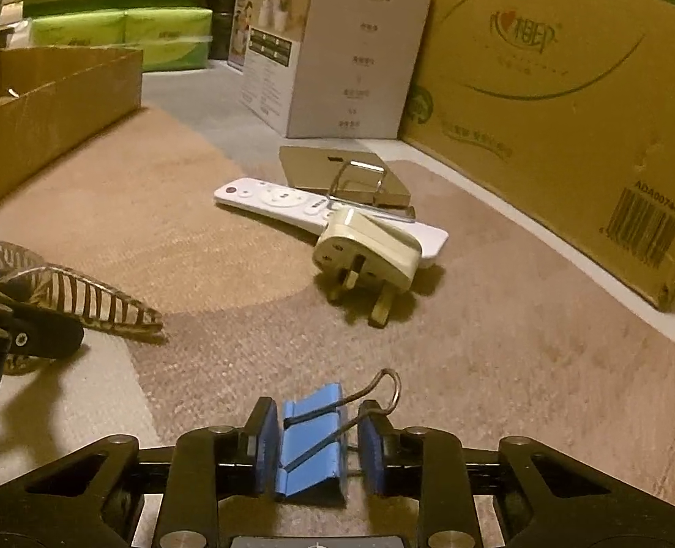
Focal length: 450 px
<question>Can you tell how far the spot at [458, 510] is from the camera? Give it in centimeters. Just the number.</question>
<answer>6.4</answer>
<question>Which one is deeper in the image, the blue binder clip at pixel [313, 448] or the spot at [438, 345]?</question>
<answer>spot at [438, 345]</answer>
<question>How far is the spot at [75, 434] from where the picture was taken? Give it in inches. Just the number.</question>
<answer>5.4</answer>
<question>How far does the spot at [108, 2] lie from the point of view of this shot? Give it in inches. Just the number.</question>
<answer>20.4</answer>
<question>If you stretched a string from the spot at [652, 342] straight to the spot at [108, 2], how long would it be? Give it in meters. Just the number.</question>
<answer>0.747</answer>
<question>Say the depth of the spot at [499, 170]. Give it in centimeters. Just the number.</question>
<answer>39.8</answer>
